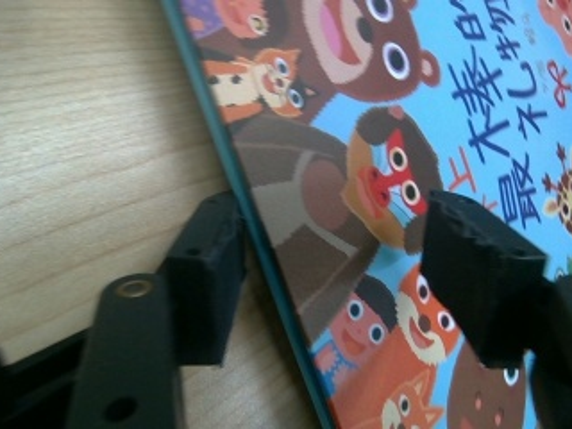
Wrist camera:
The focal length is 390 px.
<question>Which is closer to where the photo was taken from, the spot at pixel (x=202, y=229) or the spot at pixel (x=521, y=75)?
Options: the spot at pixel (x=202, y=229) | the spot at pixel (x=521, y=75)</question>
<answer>the spot at pixel (x=202, y=229)</answer>
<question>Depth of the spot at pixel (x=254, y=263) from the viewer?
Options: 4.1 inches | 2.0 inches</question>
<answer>4.1 inches</answer>
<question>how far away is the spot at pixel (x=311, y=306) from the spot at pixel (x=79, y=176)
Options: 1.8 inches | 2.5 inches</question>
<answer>2.5 inches</answer>
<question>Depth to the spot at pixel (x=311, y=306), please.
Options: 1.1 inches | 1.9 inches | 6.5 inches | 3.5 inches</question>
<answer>3.5 inches</answer>
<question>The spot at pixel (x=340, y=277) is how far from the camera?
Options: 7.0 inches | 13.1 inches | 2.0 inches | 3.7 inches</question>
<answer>3.7 inches</answer>
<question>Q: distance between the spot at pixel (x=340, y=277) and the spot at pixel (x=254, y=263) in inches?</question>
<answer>0.9 inches</answer>
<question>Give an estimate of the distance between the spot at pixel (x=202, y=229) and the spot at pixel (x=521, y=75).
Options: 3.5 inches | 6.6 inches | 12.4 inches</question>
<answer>6.6 inches</answer>
